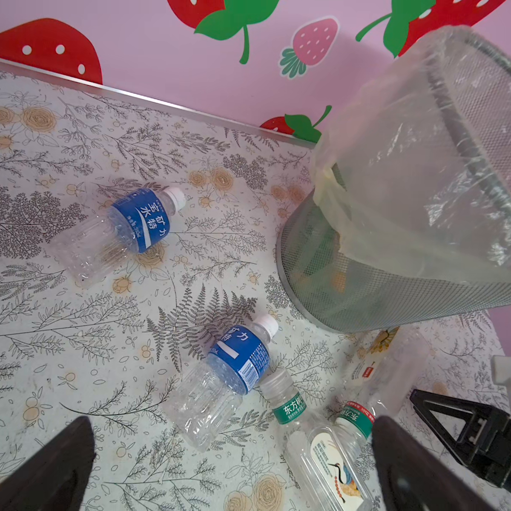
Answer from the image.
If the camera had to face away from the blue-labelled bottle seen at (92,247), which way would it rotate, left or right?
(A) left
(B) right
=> B
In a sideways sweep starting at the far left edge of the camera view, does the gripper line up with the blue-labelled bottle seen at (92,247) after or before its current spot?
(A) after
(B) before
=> B
